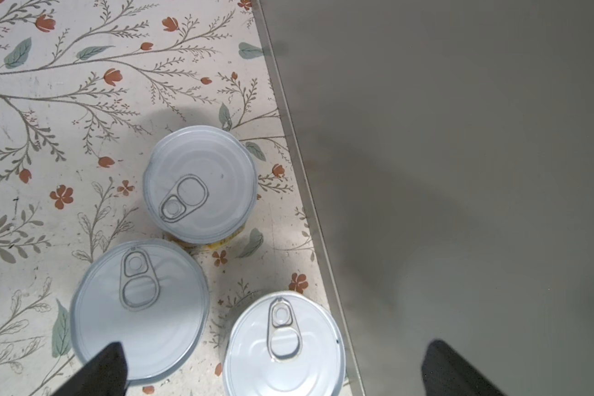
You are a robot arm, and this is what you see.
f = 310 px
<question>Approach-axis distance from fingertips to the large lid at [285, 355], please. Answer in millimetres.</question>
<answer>61</answer>
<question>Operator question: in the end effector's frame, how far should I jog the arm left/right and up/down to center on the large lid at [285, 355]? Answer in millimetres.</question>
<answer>right: 8, down: 82</answer>
